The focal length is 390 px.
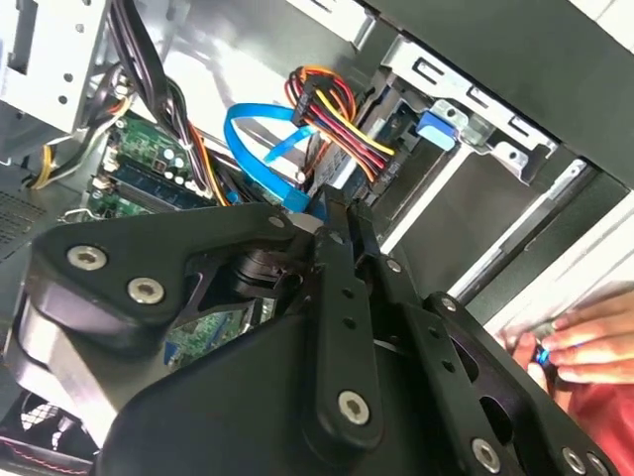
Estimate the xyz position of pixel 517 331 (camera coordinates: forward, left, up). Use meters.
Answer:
(0.450, -0.233, -0.111)

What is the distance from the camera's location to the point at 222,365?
0.07 m

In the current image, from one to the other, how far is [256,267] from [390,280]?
0.04 m

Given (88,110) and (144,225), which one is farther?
(88,110)

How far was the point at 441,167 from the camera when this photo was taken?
184mm

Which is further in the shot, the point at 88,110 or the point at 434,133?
the point at 88,110

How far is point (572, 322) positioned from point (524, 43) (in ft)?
1.24

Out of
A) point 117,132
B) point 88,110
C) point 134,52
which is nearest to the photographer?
point 134,52

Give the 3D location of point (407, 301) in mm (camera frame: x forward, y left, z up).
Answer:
(113, -26, -19)

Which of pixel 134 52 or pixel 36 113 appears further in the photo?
pixel 134 52

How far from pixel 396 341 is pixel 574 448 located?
0.04 m

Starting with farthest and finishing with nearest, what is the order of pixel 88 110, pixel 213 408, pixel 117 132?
pixel 117 132 → pixel 88 110 → pixel 213 408

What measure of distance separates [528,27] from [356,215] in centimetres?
8.9

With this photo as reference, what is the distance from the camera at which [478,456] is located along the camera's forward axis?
2.57 inches

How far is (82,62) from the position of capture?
15.3 cm

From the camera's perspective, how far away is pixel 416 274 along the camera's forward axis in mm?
288

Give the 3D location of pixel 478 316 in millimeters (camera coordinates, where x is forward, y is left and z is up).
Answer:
(203, -85, -42)

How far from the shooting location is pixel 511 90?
0.481 ft

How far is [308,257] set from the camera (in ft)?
0.39

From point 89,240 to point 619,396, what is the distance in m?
0.76

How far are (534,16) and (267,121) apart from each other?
227mm

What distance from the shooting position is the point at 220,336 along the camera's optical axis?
15.50 inches

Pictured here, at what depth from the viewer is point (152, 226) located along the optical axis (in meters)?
0.09
